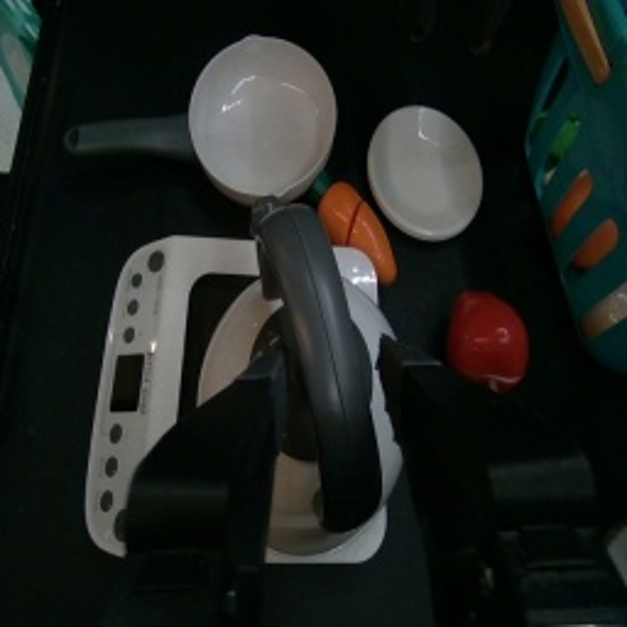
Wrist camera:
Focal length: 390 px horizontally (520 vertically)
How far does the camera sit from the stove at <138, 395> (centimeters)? 23.4
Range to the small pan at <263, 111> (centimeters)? 31.9
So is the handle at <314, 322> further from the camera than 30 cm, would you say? No
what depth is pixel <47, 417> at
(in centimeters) 25.3
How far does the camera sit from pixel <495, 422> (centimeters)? 8.4
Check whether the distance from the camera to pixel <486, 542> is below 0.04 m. No
